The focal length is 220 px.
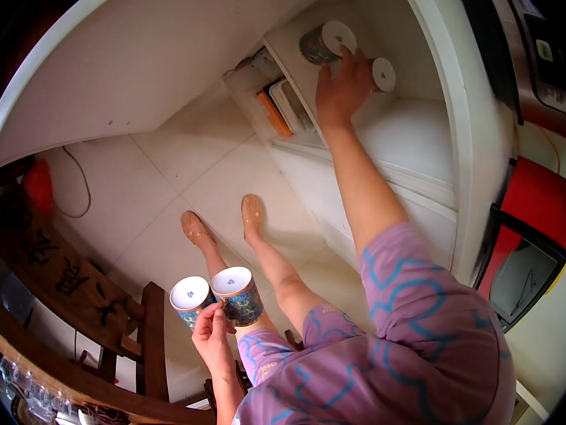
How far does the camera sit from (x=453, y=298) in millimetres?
139

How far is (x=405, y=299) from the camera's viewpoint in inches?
7.35

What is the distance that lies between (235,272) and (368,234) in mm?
267

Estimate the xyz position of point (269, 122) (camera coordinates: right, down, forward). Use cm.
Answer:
(-5.1, -34.2, 77.2)

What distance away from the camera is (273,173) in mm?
1021

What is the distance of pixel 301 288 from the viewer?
694 mm

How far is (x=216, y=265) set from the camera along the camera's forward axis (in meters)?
0.857

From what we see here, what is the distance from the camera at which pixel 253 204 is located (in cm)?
96.7

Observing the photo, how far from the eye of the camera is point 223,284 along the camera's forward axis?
40.1 centimetres

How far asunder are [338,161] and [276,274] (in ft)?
1.858

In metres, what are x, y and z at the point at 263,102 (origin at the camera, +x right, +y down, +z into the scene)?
(-0.068, -0.387, 0.695)

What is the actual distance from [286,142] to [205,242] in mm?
528

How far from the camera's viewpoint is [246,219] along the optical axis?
3.156 ft

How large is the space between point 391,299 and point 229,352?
0.874 ft

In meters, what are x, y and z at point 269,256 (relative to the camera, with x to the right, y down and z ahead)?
(-0.054, 0.176, 0.850)

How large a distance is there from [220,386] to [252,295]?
189 mm

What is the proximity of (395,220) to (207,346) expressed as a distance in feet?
1.149

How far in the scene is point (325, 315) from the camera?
0.553 meters
